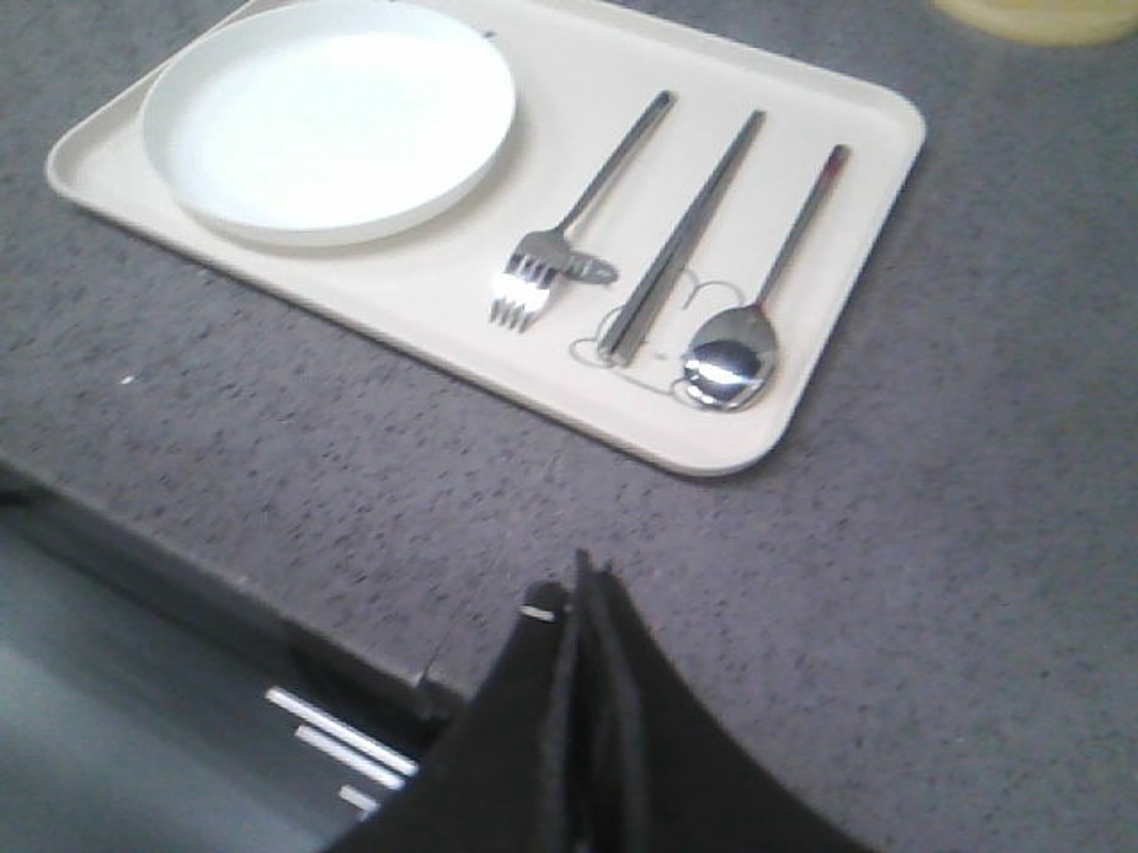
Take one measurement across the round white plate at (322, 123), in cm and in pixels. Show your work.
Real span ≈ 18.1 cm
Edge pixels: (143, 123), (509, 123)
Span in pixels = 509 - 143 = 366 px
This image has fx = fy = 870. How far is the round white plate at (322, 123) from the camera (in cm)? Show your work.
Depth = focal length × real span / span in pixels = 870 × 18.1 / 366 = 43.0 cm
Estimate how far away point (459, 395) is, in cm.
36.5
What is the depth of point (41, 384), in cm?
36.5
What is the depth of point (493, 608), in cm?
31.1
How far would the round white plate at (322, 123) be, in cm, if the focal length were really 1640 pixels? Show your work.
Depth = focal length × real span / span in pixels = 1640 × 18.1 / 366 = 81.1 cm
